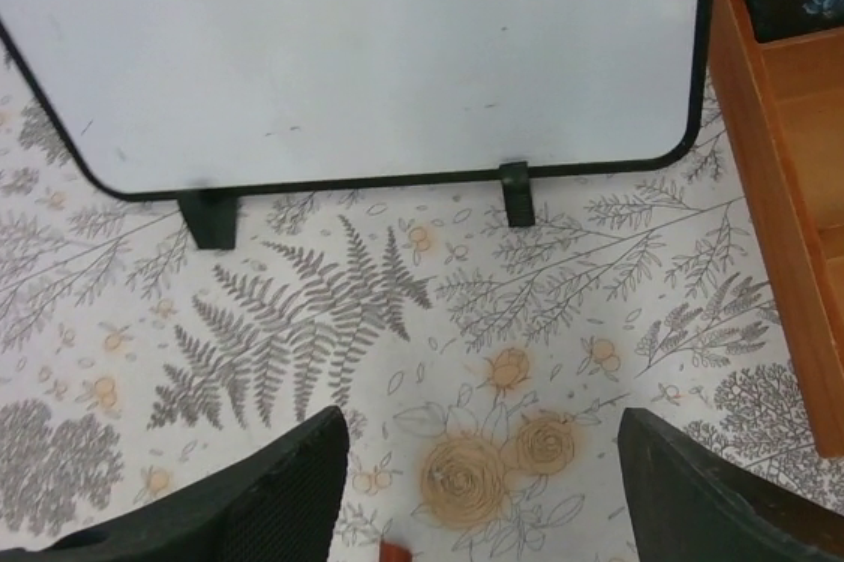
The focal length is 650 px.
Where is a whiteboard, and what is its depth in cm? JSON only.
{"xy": [215, 81], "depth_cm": 28.2}
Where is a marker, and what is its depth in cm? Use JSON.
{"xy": [396, 558], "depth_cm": 28.8}
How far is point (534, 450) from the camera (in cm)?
29.9
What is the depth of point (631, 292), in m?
0.31
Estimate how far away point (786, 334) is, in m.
0.29
